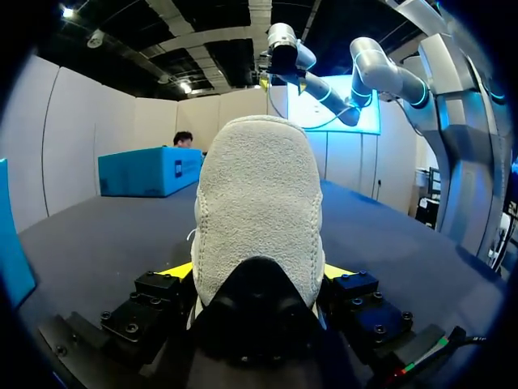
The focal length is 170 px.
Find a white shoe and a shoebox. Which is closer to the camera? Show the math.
White shoe: pixel (260, 198), depth ≈ 9.0 cm
Shoebox: pixel (157, 172), depth ≈ 41.0 cm
Compare the depths: 9.0 < 41.0
Closer: white shoe
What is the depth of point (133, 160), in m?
0.394
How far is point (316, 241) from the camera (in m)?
0.090
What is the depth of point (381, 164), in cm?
197.0
